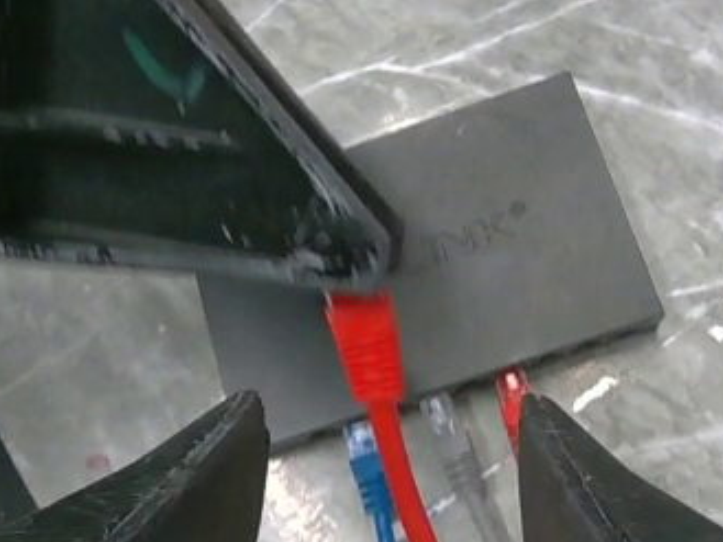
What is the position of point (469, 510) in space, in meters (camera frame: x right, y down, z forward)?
(0.039, 0.087, 0.308)

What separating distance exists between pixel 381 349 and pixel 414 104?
0.663 feet

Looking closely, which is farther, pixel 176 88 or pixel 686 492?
pixel 686 492

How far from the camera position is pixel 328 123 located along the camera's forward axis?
1.204 ft

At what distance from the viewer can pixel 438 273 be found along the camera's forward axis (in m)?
0.31

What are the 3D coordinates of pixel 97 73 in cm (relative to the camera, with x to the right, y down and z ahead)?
(-4.8, -3.6, 16.3)

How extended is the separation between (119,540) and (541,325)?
232mm

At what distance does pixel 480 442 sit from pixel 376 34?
177mm

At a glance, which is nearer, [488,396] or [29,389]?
[488,396]

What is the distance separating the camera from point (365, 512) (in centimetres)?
31.1

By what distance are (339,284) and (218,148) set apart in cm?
3.4

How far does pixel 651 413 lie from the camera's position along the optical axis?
0.31m

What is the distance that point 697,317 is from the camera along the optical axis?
314mm

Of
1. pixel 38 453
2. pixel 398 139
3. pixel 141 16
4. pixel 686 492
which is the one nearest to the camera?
pixel 141 16

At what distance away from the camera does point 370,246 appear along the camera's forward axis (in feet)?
0.55

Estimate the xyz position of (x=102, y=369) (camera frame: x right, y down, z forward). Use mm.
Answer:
(-106, 41, 361)

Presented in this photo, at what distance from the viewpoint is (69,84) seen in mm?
164

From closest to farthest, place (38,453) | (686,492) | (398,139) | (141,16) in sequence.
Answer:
(141,16) → (686,492) → (398,139) → (38,453)

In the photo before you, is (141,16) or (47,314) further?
(47,314)

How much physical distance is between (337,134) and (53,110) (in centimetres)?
20.7

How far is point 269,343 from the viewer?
1.051 feet

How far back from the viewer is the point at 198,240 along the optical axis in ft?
0.55
